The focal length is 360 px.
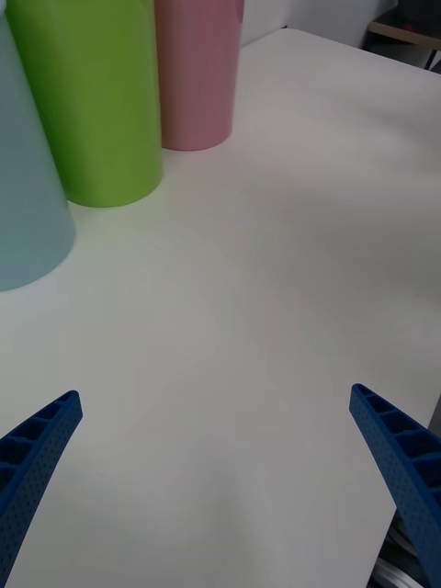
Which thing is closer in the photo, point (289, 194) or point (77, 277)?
point (77, 277)

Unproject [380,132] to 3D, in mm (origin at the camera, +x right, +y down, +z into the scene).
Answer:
(268, -271, 594)

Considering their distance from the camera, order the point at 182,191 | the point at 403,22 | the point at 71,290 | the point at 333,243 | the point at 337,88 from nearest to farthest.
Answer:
1. the point at 71,290
2. the point at 333,243
3. the point at 182,191
4. the point at 337,88
5. the point at 403,22

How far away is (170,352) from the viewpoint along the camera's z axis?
1.108ft

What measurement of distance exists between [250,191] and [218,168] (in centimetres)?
6.7

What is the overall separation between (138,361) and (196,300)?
8.6cm

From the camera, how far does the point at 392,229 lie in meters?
0.453

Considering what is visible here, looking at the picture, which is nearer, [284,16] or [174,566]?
[174,566]

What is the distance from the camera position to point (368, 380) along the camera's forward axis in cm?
33.0

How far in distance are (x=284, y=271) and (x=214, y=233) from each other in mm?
97

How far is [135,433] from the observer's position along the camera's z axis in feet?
0.959

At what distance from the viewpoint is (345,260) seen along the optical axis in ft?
1.367

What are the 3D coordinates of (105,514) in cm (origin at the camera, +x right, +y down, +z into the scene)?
(-8.2, 15.7, 25.8)

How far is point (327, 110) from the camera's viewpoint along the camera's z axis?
635 millimetres

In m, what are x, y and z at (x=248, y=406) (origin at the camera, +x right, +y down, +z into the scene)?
(0.025, 0.095, 0.310)

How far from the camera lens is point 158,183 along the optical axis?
1.593ft

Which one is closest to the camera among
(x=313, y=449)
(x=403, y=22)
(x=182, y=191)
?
(x=313, y=449)

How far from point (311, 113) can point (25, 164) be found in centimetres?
50.0

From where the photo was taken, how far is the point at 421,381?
332 mm

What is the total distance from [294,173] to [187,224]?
0.186m

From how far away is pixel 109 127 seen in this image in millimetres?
375

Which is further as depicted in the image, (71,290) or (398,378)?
(71,290)

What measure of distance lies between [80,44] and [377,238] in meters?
0.371
